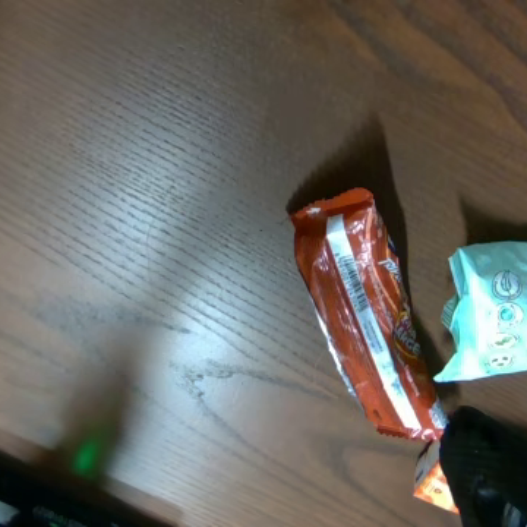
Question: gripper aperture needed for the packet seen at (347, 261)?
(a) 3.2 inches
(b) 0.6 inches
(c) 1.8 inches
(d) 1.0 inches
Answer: c

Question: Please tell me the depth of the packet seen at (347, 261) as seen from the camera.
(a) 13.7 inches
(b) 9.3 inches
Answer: b

